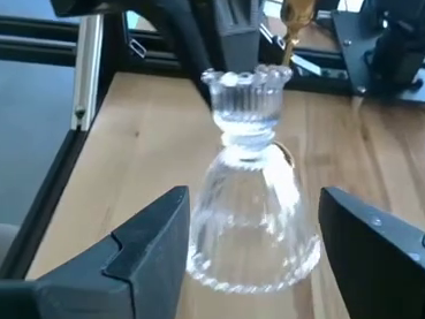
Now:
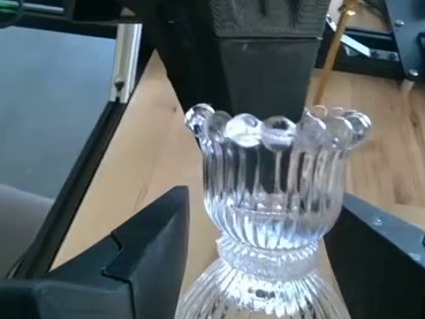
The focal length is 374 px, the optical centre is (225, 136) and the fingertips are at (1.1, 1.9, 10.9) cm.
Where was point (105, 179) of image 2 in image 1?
[69, 203]
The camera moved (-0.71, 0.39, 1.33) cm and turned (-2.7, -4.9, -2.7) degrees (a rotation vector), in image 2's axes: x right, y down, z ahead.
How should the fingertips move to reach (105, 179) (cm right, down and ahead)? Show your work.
Match in image 1: (69, 203)
Lens distortion: small
Without the rotation = (69, 203) rotated by (2.7, 4.9, 2.7) degrees = (104, 177)
Shift in y = 177 − 179 = -2 px, too small to triangulate
Depth ≈ 33.6 cm
Right of the camera = (x − centre x) × depth / focal length = (105 − 225) × 33.6 / 374 = -10.8 cm
Down from the camera = (y − centre y) × depth / focal length = (179 − 136) × 33.6 / 374 = 3.9 cm
From the fingertips = (right, down, depth) − fingertips = (-10.8, 3.9, 33.6) − (1.1, 1.9, 10.9) = (-11.9, 2.0, 22.7) cm
Would the fingertips close on that exact spot? no
